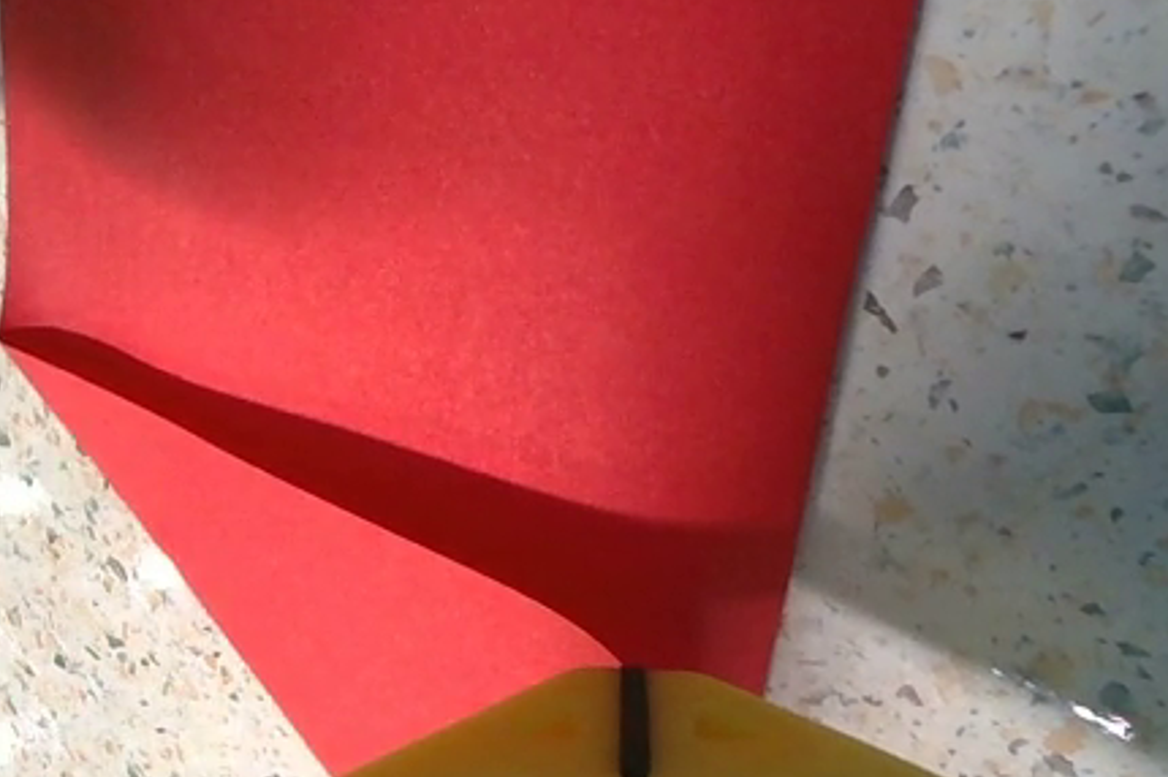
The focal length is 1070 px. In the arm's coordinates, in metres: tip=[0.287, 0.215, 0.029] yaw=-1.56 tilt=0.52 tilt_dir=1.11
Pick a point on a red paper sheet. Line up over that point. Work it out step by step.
Red paper sheet: at (460, 14)
Going straight down, the gripper lands at: (724, 631)
Error right in the picture ≈ -0.028 m
Error up in the picture ≈ 0.062 m
Picture right, in the arm's axes = (cos(yaw), sin(yaw)) = (cos(-1.56), sin(-1.56)) = (0.011, -1.000)
Picture up, in the arm's axes = (-sin(yaw), cos(yaw)) = (1.000, 0.011)
Move = error right × picture right + error up × picture up = -0.028 × (0.011, -1.000) + 0.062 × (1.000, 0.011) = (0.062, 0.029) m
New position = tip + move = (0.287, 0.215) + (0.062, 0.029) = (0.349, 0.244) m
Length of the move = √(0.062² + 0.029²) = 0.068 m
Already lined up (within 0.02 m)? 0.068 ≥ 0.02, so no
